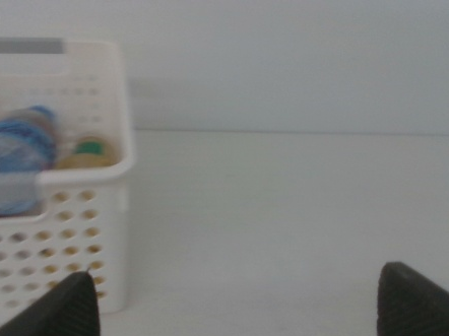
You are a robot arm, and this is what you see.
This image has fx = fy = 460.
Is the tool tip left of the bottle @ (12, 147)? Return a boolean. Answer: False
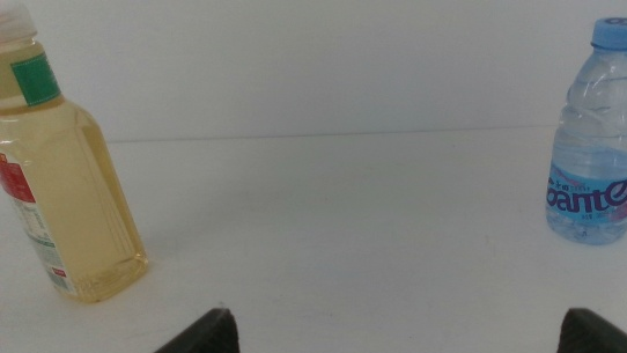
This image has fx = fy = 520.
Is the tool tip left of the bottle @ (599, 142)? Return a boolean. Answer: True
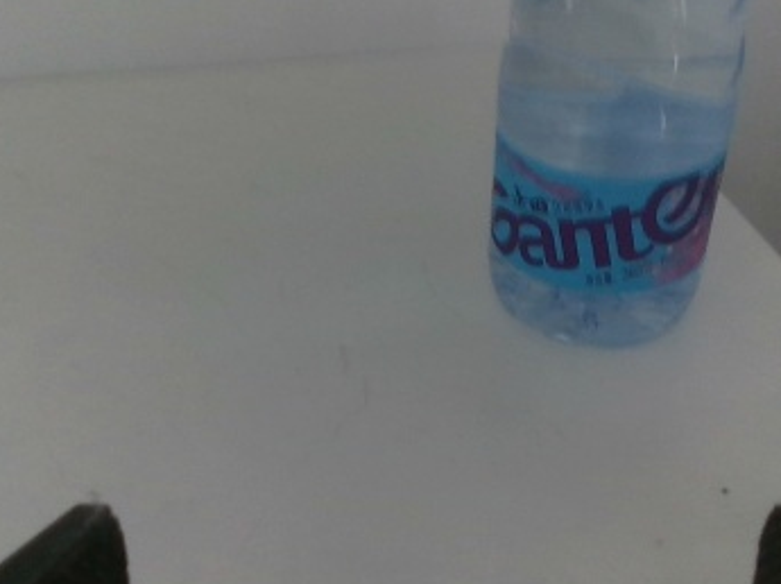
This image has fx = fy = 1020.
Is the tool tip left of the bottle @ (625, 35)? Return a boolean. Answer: True
